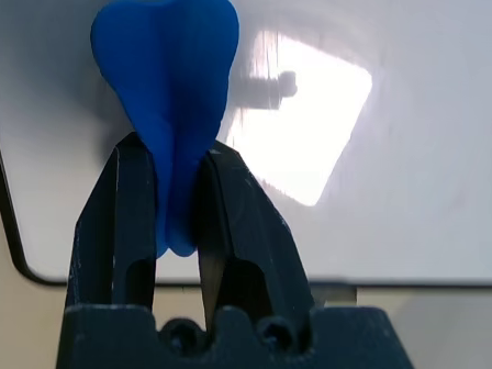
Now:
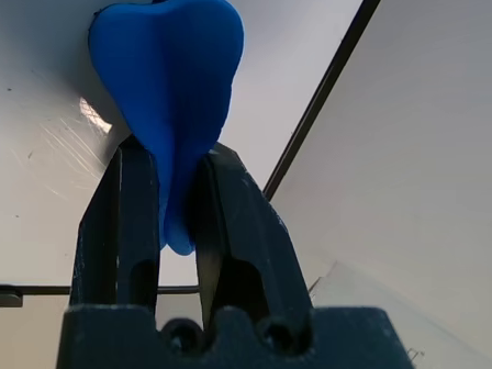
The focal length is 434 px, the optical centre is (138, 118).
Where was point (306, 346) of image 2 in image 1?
on the gripper
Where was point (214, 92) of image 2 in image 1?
moved
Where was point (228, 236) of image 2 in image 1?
on the gripper
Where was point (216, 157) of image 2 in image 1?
on the gripper
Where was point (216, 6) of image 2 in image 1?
on the gripper
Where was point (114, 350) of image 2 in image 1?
on the gripper
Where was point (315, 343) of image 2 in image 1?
on the gripper
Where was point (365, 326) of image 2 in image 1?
on the gripper
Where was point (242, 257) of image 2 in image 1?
on the gripper
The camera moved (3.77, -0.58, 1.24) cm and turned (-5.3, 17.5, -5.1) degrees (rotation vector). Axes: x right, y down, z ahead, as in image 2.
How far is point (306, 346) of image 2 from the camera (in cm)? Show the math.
Match in image 1: it moves with the camera, so can't triangulate
Estimated depth ≈ 5.9 cm
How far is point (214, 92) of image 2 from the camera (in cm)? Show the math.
Match in image 1: it moved, so can't triangulate
Estimated depth ≈ 10.4 cm
